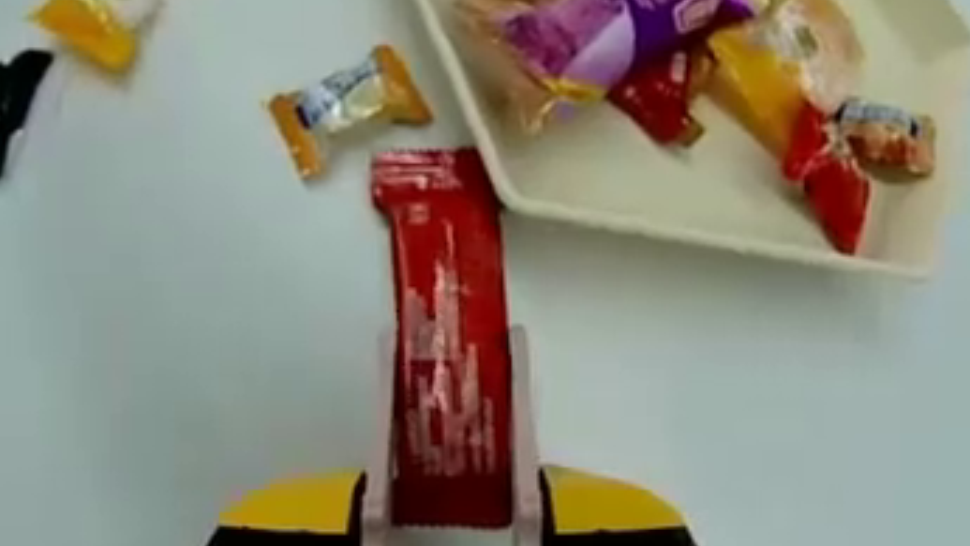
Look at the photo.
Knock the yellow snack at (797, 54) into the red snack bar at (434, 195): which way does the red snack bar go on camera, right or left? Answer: Left.
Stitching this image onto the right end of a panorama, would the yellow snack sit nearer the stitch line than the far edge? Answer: No.
